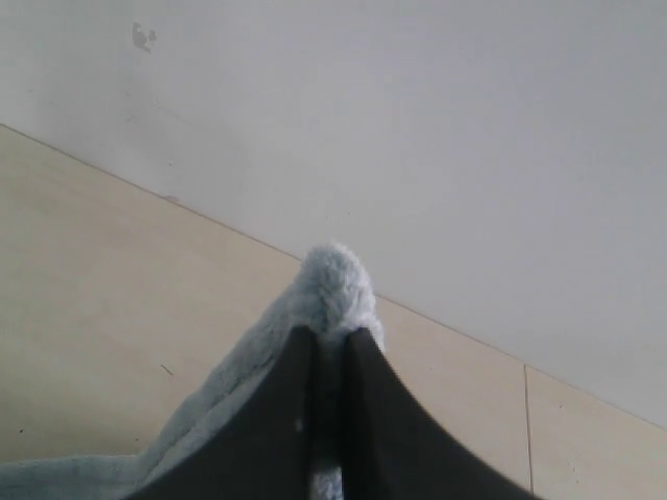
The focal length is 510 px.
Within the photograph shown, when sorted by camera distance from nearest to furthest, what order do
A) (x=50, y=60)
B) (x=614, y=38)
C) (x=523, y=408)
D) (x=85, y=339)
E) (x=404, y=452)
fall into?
1. (x=404, y=452)
2. (x=614, y=38)
3. (x=85, y=339)
4. (x=50, y=60)
5. (x=523, y=408)

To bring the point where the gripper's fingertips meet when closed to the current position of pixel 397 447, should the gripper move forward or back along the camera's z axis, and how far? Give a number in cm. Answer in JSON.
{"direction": "back", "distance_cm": 4.9}

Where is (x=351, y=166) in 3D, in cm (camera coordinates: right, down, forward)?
(2.5, -7.6, 63.8)

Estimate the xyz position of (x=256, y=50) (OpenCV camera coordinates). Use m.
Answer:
(-0.083, -0.195, 0.572)

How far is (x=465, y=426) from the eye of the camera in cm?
67.7

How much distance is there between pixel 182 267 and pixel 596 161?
1.688 ft

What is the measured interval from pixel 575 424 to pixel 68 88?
2.737ft

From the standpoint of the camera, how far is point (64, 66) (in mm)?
652

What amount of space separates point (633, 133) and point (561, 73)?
0.328ft

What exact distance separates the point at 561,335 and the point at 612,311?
0.264 feet

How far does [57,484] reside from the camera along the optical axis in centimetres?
41.3

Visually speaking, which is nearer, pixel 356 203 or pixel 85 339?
pixel 85 339

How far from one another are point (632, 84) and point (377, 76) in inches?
9.64

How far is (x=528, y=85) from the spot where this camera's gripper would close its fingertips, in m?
0.478

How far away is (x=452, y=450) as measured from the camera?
7.1 cm

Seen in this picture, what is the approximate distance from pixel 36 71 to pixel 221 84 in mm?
257

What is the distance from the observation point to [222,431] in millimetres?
75

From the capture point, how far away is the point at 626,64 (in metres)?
0.481

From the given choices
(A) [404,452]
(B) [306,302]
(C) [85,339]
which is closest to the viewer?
(A) [404,452]

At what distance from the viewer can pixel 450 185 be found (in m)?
0.620

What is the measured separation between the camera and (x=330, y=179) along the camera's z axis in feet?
2.165

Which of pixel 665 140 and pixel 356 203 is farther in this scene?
pixel 356 203

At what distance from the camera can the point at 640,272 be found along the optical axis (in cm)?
62.9

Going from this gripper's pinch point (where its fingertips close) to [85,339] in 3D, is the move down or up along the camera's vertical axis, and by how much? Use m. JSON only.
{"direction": "down", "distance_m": 0.093}

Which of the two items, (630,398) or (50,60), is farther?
(630,398)

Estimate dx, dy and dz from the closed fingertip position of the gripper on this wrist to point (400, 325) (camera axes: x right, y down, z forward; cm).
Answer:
(10.2, 11.3, 63.4)

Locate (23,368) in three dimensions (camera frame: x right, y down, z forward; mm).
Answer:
(-318, 146, 536)
